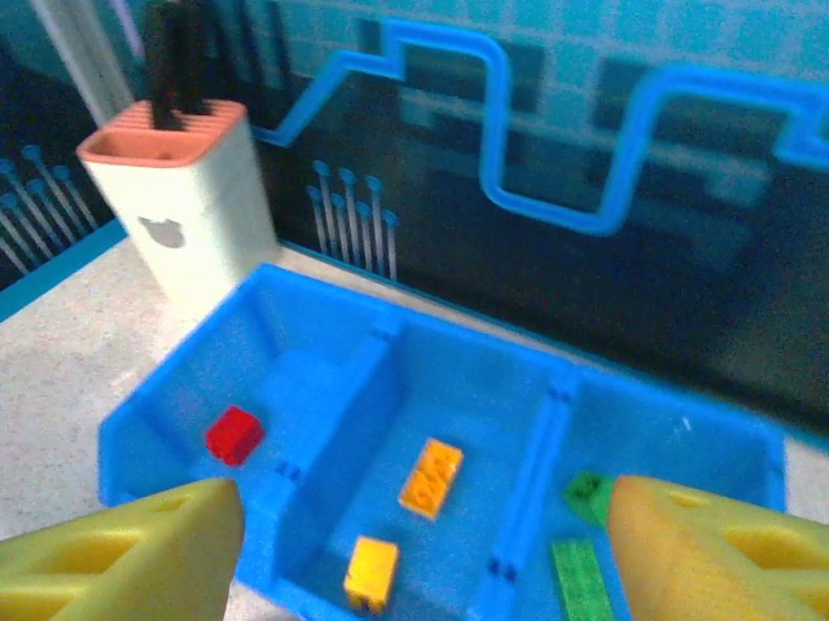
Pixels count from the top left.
Prompt: To move the green lego at (574,555) closer to the middle of the picture, which way would it have to go, right or left?
Response: left

Prompt: A vertical partition drawn in the image halfway between the green lego at (574,555) and the yellow-orange lego at (424,492) splits the picture in two. Which part holds the yellow-orange lego at (424,492): left or right?
Response: left

